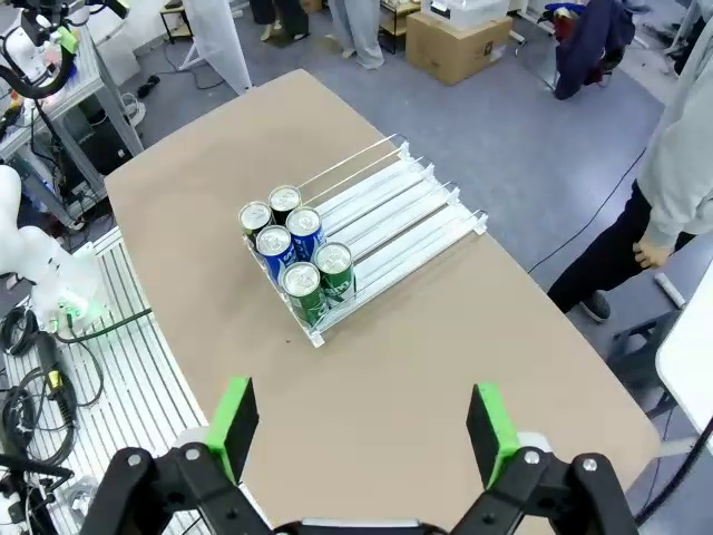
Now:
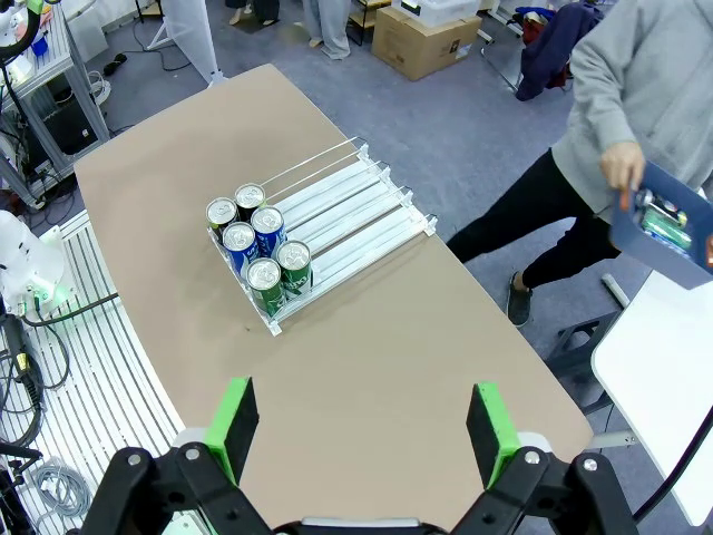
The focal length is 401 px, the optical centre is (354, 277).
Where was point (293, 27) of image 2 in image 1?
[325, 39]
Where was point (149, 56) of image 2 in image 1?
[182, 76]
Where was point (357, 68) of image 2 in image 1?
[392, 76]
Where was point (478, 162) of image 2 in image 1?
[522, 163]
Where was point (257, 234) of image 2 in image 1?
[294, 237]
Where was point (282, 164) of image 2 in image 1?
[319, 167]
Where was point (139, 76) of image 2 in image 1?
[173, 96]
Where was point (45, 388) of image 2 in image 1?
[78, 406]
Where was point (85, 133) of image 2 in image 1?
[121, 153]
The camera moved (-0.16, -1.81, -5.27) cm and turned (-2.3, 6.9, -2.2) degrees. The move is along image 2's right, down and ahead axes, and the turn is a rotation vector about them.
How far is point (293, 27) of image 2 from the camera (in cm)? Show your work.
In image 1: (325, 39)
Lens distortion: too large to triangulate
Depth by eye ≈ 241.3 cm
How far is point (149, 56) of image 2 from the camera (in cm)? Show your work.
In image 1: (182, 76)
Lens distortion: too large to triangulate
Depth by eye ≈ 222.2 cm
